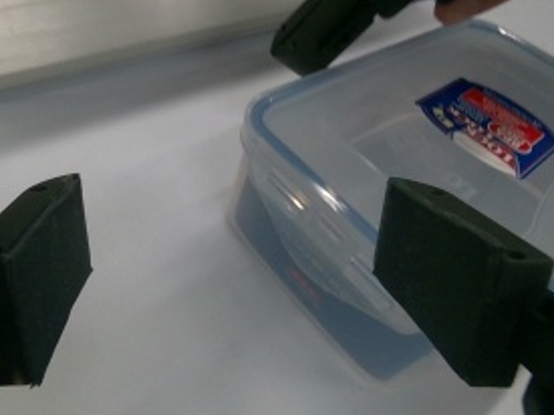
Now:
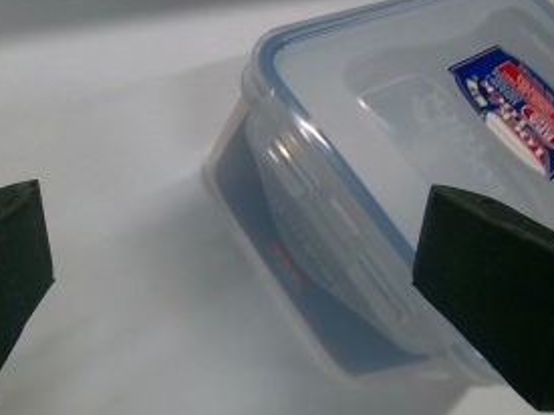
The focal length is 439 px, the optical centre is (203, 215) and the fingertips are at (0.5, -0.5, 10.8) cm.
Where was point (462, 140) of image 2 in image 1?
[431, 155]
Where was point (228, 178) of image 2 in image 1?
[246, 219]
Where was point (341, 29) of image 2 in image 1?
[319, 85]
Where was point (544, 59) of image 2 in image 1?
[510, 81]
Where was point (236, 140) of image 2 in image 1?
[246, 186]
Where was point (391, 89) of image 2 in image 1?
[366, 125]
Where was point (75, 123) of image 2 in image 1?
[116, 191]
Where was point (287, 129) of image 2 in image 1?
[277, 166]
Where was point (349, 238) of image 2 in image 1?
[340, 244]
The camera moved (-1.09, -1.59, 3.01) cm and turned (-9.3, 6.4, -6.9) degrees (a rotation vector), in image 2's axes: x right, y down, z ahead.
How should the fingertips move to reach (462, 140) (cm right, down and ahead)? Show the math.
In image 1: (431, 155)
Lens distortion: small
Without the rotation = (431, 155) rotated by (9.3, -6.4, 6.9) degrees = (387, 110)
Shift in x = 387 - 462 = -75 px
Pixels from centre = 387 - 203 = 184 px
Depth = (focal length * move right - pixels from centre * move ahead) / shift = (439 * (-1.09) - 184 * 3.01) / (-75) = (-478.51 - 553.84) / (-75) = -1032.35 / (-75) = 13.8 cm
Right of the camera = (x - centre x) * depth / focal length = (462 - 203) * 13.8 / 439 = 8.1 cm
Down from the camera = (y - centre y) * depth / focal length = (140 - 215) * 13.8 / 439 = -2.4 cm
Offset = (right, down, depth) - fingertips = (8.1, -2.4, 13.8) - (0.5, -0.5, 10.8) = (7.6, -1.9, 3.0) cm
Would the fingertips close on that exact spot? no
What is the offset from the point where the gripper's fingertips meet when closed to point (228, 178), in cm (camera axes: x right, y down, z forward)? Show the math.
In image 1: (246, 219)
Lens distortion: small
Without the rotation = (246, 219) rotated by (9.3, -6.4, 6.9) degrees = (201, 150)
Shift in y = 150 - 178 = -28 px
Pixels from centre = 150 - 215 = -65 px
Depth = (focal length * move down - pixels from centre * move ahead) / shift = (439 * (-1.59) - (-65) * 3.01) / (-28) = (-698.01 - (-195.65)) / (-28) = -502.36 / (-28) = 17.9 cm
Right of the camera = (x - centre x) * depth / focal length = (228 - 203) * 17.9 / 439 = 1.0 cm
Down from the camera = (y - centre y) * depth / focal length = (178 - 215) * 17.9 / 439 = -1.5 cm
Offset = (right, down, depth) - fingertips = (1.0, -1.5, 17.9) - (0.5, -0.5, 10.8) = (0.5, -1.0, 7.1) cm
Would the fingertips close on that exact spot? no
